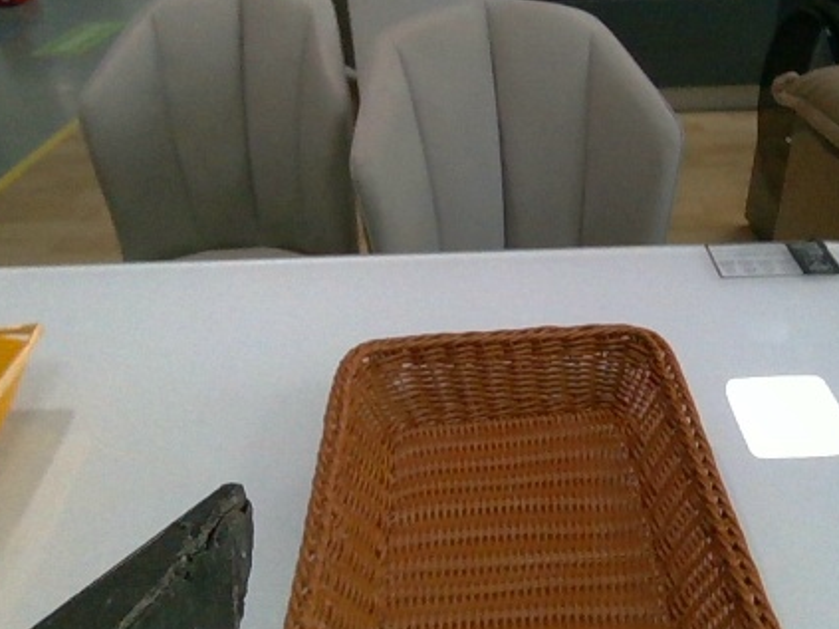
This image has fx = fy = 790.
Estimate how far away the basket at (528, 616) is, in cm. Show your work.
True size ≈ 24.3 cm
Edge pixels: (298, 562), (752, 562)
Size in the image = 752 − 298 = 454 px
Depth = focal length × true size / size in the image = 790 × 24.3 / 454 = 42.3 cm
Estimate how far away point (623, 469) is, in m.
0.567
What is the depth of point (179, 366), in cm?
70.2
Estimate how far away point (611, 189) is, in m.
1.070
